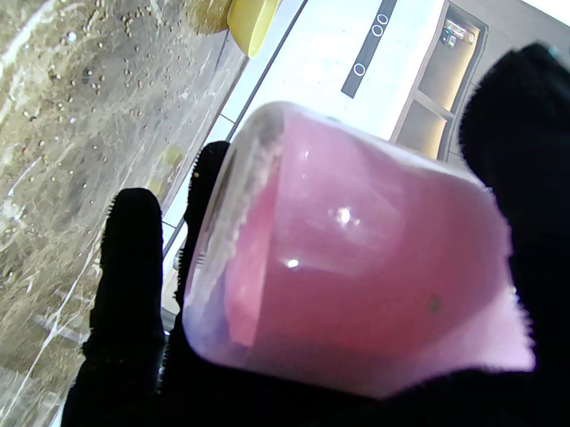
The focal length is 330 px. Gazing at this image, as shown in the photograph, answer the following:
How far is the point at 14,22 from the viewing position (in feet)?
0.40

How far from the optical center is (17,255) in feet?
0.62

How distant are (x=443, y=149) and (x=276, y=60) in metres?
0.44

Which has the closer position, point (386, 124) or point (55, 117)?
point (55, 117)

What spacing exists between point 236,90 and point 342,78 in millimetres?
243

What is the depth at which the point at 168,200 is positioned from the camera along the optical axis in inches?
19.64

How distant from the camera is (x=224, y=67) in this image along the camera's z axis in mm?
451

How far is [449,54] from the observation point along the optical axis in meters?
0.82

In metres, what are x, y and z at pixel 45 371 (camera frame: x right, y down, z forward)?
(-0.240, 0.159, 0.321)

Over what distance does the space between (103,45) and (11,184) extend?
8.8cm

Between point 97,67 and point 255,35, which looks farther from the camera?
point 255,35

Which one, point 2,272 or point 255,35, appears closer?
point 2,272

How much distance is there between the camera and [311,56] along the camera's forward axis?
2.325 ft

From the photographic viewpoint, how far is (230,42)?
1.377 feet

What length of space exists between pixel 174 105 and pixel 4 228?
8.01 inches

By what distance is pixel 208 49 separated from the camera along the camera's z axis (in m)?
0.35

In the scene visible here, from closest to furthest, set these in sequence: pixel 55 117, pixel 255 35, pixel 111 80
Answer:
pixel 55 117, pixel 111 80, pixel 255 35

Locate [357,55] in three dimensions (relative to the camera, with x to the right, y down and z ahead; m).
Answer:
(0.165, -0.362, 0.739)

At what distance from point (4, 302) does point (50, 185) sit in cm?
8.1

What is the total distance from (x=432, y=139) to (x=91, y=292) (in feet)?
2.44

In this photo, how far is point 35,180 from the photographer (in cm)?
17.5

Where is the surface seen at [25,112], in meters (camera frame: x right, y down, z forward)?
(-0.119, -0.047, 0.147)

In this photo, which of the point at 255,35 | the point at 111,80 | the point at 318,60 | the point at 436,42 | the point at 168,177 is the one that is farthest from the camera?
the point at 436,42
